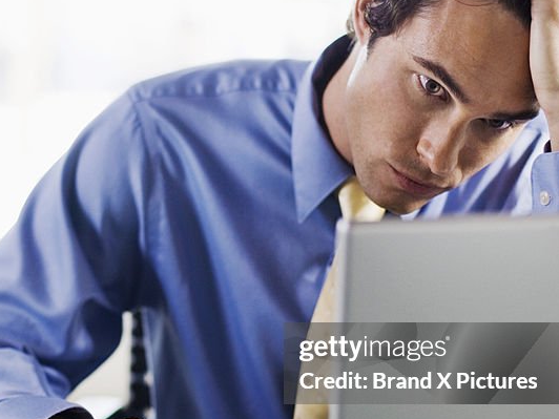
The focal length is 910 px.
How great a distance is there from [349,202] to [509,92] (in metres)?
0.30

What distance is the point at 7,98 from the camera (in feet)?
13.8

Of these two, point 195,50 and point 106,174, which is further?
point 195,50

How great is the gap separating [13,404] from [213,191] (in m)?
0.59

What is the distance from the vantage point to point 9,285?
1.32 metres

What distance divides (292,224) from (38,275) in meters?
0.41

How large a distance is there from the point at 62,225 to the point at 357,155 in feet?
1.52

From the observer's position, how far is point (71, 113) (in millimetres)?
4270

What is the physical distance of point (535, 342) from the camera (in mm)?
633

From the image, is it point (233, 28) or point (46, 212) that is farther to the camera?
point (233, 28)

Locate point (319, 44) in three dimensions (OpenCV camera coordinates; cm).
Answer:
(18, -76, 430)

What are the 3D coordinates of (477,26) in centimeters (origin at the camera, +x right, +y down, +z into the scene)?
(26, -24, 125)

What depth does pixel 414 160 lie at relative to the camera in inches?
52.3

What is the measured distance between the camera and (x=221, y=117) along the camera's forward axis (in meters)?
1.52

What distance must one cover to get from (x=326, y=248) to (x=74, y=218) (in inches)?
15.9

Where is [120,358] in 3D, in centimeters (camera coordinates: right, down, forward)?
(-73, 69, 416)

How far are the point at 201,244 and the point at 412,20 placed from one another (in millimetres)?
486

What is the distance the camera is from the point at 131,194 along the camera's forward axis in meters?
1.46

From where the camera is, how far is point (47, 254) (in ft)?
4.54

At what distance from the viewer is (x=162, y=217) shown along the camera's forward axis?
1468 mm

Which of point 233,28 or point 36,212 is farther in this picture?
point 233,28
